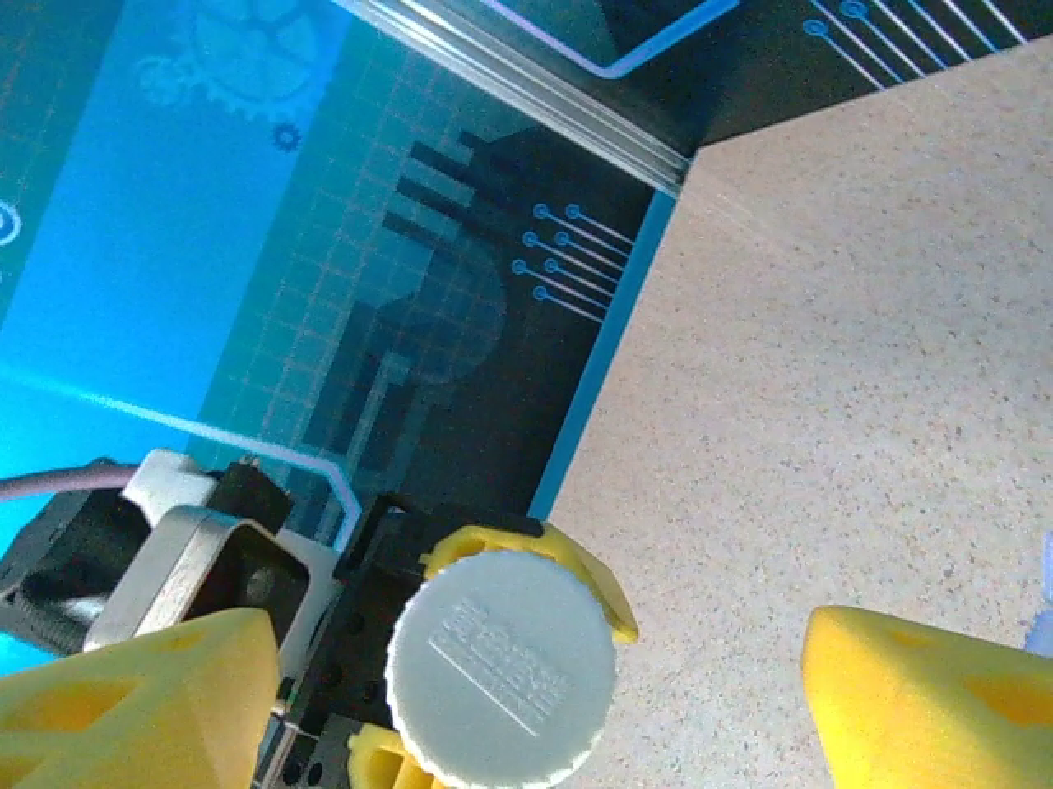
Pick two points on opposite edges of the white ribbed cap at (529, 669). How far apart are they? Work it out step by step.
Actual size ~ 4.2 cm
Opposite edges: (387, 669), (614, 669)
Size in pixels = 614 - 387 = 227 px
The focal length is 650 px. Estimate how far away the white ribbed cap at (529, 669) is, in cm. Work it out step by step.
Depth = focal length * actual size / size in pixels = 650 * 4.2 / 227 = 12.0 cm
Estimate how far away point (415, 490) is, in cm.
79.1
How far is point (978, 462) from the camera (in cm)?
36.2
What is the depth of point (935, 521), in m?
0.37
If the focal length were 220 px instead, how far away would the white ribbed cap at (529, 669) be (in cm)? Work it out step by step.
Depth = focal length * actual size / size in pixels = 220 * 4.2 / 227 = 4.1 cm
